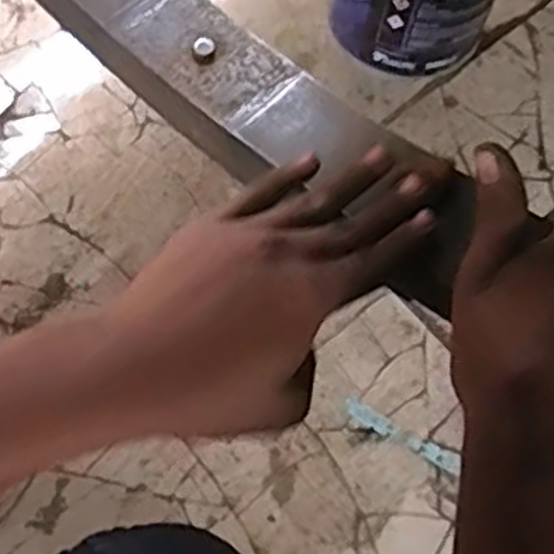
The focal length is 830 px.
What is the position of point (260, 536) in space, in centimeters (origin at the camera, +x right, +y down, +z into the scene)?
(-1.3, 18.1, 59.9)

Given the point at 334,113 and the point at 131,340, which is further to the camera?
the point at 334,113

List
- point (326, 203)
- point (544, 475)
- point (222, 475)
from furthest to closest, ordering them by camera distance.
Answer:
point (222, 475), point (326, 203), point (544, 475)

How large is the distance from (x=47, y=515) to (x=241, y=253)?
1.058 ft

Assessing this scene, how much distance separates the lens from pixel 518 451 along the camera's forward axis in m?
0.338

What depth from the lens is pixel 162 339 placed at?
1.126 feet

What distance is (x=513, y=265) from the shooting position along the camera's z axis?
13.83 inches

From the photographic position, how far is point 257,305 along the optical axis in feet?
1.161

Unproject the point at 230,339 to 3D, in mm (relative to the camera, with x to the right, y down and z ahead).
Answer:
(-20, 26, 350)

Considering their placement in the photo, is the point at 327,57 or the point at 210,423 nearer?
the point at 210,423

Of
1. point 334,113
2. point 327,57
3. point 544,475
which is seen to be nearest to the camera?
point 544,475

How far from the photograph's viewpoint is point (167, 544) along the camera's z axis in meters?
0.508

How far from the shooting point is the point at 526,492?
33.3 centimetres

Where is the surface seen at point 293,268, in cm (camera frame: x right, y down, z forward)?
(0.7, -0.4, 36.0)

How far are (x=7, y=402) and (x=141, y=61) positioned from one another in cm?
22.9

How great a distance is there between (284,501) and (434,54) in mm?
409

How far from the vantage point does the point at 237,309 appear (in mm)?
352

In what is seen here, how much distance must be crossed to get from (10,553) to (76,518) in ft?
0.159

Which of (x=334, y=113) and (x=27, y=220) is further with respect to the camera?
(x=27, y=220)

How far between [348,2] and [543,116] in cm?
20.5

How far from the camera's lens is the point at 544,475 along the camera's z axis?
13.06 inches

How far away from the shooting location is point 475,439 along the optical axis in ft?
1.140

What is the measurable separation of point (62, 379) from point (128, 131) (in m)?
0.446
